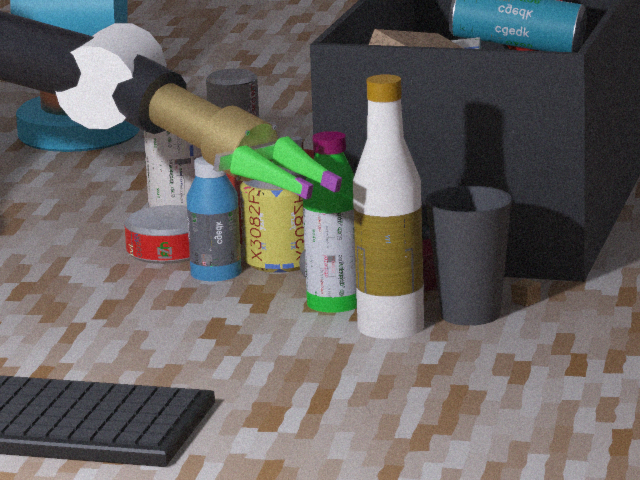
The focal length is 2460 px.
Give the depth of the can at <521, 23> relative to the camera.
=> 249 centimetres
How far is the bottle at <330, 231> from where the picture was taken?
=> 223 centimetres
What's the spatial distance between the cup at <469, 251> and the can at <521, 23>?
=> 39 centimetres
